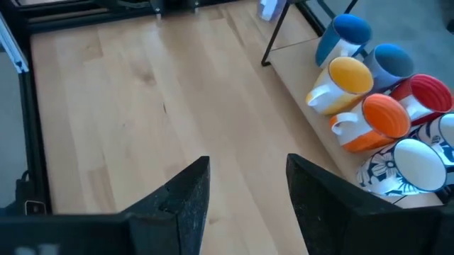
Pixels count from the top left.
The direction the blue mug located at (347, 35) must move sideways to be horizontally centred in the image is left.
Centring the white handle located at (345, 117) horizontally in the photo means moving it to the left.
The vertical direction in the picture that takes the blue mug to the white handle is down.
